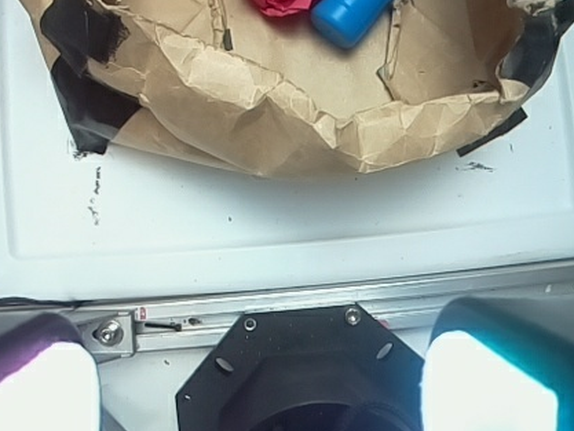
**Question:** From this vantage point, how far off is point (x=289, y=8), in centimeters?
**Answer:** It's roughly 25.7 centimeters from the lens.

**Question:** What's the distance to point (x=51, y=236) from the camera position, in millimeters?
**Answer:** 271 millimeters or so.

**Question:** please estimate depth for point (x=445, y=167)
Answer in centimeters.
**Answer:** Around 28.8 centimeters.

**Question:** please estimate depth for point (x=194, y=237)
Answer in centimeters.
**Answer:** About 27.8 centimeters from the camera.

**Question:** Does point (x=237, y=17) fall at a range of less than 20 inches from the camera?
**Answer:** yes

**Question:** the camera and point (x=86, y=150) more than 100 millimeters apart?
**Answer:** yes

